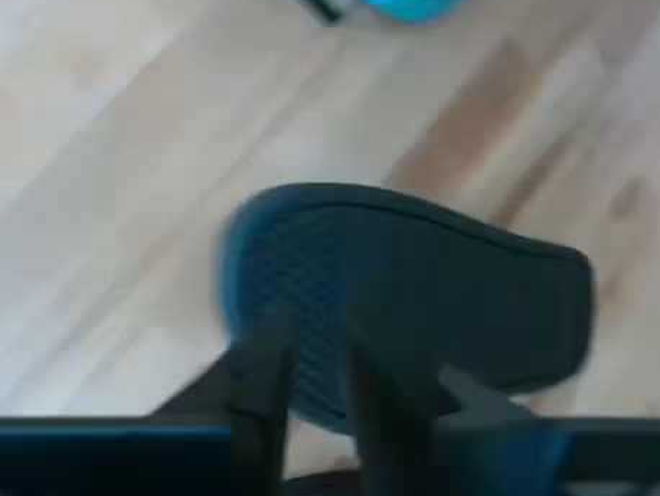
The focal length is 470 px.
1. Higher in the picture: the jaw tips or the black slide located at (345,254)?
The black slide located at (345,254) is higher in the picture.
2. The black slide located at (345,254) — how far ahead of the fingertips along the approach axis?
10.1 cm.
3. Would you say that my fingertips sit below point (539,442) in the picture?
No.
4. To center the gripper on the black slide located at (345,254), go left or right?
Should be right.
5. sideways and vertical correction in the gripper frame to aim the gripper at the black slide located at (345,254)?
The gripper should go 1.9 cm right and 2.1 cm down.
